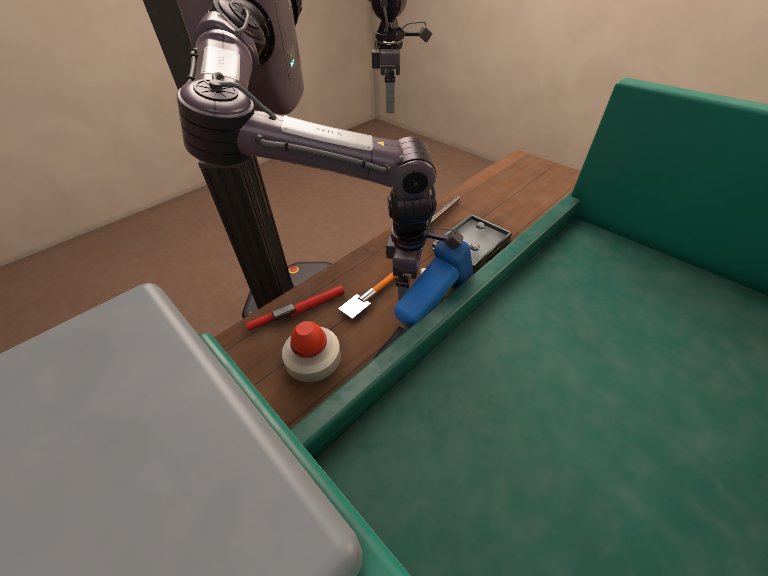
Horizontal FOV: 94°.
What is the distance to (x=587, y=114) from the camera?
7.436ft

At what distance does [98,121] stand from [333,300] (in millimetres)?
2268

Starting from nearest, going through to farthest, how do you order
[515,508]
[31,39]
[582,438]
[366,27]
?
[515,508]
[582,438]
[31,39]
[366,27]

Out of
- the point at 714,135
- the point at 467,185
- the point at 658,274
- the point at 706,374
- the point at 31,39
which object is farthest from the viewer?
the point at 31,39

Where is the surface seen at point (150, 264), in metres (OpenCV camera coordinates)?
(-1.375, -0.138, 2.109)

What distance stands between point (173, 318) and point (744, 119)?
946 mm

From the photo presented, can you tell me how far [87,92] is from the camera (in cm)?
201.4

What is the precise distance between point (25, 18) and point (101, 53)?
0.301 metres

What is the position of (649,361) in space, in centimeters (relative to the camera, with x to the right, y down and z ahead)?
(47.7, 13.2, 64.3)

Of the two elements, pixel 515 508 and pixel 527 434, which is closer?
pixel 515 508

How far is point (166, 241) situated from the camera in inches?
89.00

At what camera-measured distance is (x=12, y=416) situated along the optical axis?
22.4 centimetres

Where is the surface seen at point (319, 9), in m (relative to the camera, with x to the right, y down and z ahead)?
(-0.485, -2.093, 2.692)

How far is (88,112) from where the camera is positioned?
6.754 feet

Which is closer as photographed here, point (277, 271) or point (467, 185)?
point (467, 185)

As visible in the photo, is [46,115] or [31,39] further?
[46,115]

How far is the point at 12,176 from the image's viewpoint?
1968 millimetres

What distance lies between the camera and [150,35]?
208.3 centimetres

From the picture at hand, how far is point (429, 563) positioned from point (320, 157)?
55.6 centimetres

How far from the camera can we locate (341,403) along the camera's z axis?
1.790ft

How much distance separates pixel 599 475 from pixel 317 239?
6.435 feet

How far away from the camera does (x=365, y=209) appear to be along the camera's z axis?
2.468 m

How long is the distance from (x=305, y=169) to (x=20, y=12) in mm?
1653
